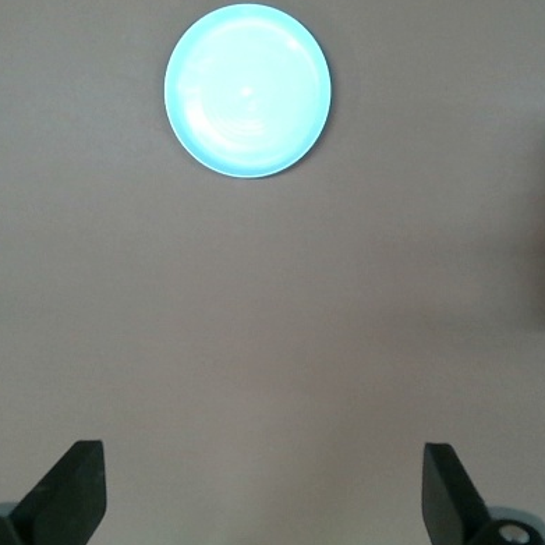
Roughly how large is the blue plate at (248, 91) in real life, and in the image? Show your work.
Physical size ≈ 18.5 cm
Opposite edges: (248, 4), (248, 177)
Apparent size = 177 - 4 = 173 px
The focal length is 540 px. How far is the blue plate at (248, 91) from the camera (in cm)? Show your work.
Depth = focal length * physical size / apparent size = 540 * 18.5 / 173 = 57.7 cm
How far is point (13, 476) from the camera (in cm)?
72.0
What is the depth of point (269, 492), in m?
0.70
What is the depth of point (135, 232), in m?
0.65
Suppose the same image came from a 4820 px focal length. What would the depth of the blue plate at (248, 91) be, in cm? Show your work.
Depth = focal length * physical size / apparent size = 4820 * 18.5 / 173 = 515.4 cm
